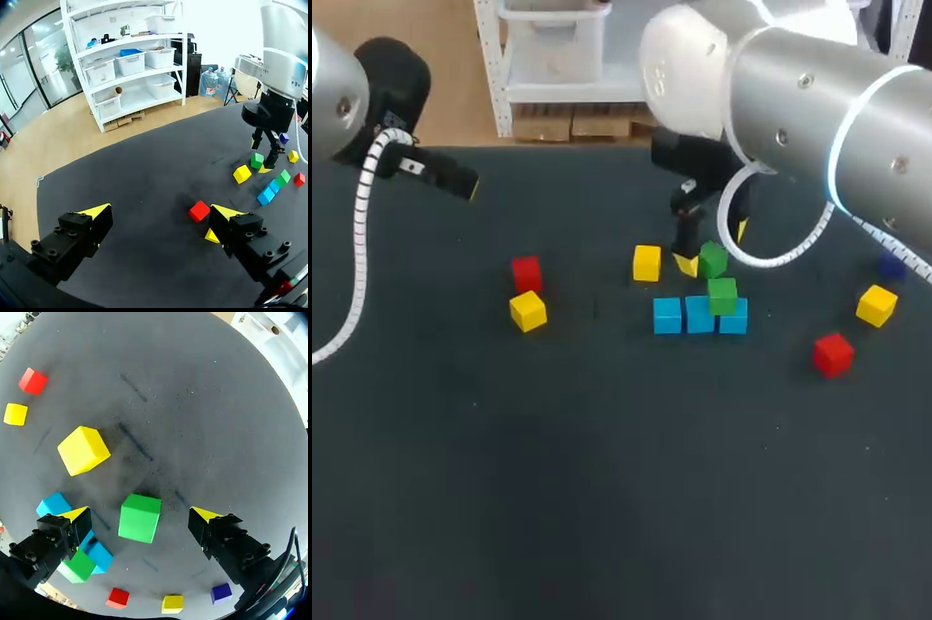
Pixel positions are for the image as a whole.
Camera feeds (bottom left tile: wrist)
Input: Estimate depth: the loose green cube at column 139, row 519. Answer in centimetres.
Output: 9.8 cm
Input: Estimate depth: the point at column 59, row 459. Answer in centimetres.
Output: 12.8 cm
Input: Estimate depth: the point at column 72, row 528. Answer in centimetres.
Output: 7.1 cm
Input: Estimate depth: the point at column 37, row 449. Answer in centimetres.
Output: 12.9 cm
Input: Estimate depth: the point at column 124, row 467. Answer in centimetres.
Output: 12.4 cm
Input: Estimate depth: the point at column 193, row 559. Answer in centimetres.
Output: 13.4 cm
